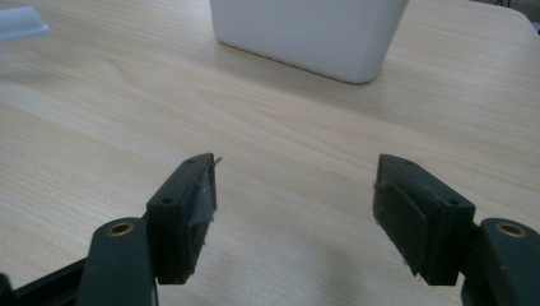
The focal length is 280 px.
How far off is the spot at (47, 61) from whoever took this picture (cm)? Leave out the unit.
21.0
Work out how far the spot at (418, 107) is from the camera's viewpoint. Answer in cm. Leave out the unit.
20.0
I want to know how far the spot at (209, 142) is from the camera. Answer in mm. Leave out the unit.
165
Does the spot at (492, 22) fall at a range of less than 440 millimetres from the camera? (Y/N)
Y.
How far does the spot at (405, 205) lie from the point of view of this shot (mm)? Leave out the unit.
80
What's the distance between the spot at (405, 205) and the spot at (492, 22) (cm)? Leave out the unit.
36.4
